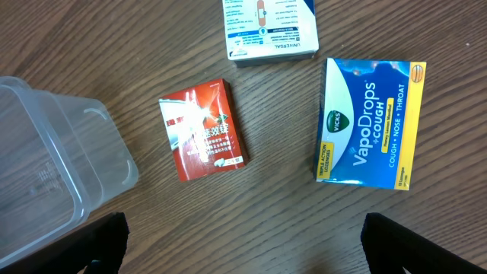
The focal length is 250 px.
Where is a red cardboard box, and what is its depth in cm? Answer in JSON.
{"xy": [200, 119], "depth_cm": 23.7}
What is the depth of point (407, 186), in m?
0.21
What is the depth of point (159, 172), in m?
0.28
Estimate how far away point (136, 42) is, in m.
0.28
